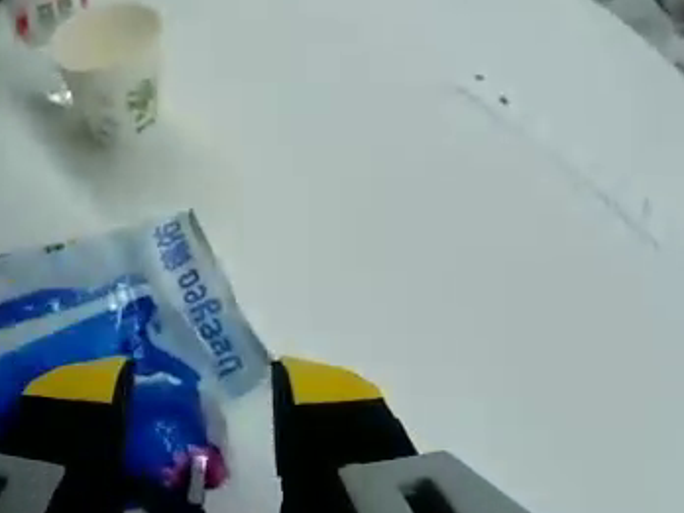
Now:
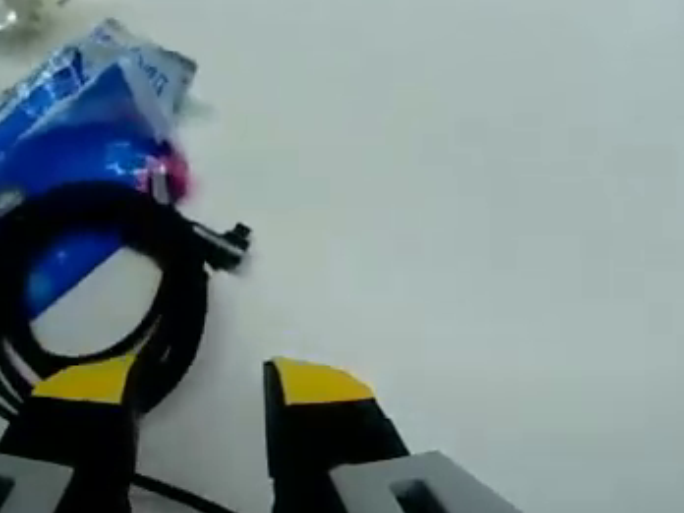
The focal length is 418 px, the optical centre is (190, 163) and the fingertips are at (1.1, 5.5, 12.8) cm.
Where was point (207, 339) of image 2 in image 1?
out of view
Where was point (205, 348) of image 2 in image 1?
out of view
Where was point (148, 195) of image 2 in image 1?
[181, 492]
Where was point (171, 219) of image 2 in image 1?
out of view
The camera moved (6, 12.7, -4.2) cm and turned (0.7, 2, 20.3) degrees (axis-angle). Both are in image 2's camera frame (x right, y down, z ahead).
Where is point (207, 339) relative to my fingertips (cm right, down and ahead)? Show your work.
Same point in image 1: out of view, so can't triangulate
Estimated depth ≈ 15.4 cm
Right of the camera ≈ 0.6 cm
Down from the camera ≈ 6.9 cm
From the fingertips = (right, down, depth) - fingertips = (0.6, 6.9, 15.4) - (1.1, 5.5, 12.8) = (-0.5, 1.4, 2.6) cm
Between the fingers? no
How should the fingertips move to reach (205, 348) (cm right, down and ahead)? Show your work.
Same point in image 1: out of view, so can't triangulate
Estimated depth ≈ 15.2 cm
Right of the camera ≈ 0.6 cm
Down from the camera ≈ 7.2 cm
From the fingertips = (right, down, depth) - fingertips = (0.6, 7.2, 15.2) - (1.1, 5.5, 12.8) = (-0.5, 1.7, 2.4) cm
Between the fingers? no
